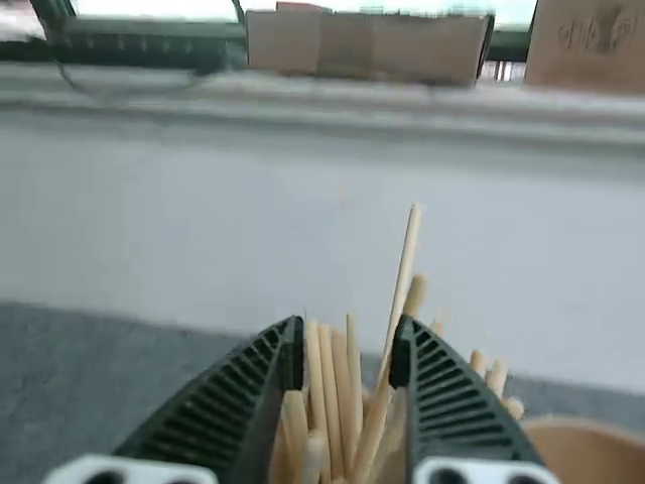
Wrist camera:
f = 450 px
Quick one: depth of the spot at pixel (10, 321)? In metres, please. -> Maybe 0.496 m.
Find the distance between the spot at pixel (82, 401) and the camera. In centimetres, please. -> Its depth is about 38.7 cm.
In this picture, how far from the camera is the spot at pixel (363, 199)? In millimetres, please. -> The depth is 415 mm.
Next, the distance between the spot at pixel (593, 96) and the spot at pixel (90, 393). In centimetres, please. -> It's about 48.3 cm.
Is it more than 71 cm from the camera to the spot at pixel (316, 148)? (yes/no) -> No
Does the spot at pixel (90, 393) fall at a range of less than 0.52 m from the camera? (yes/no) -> Yes
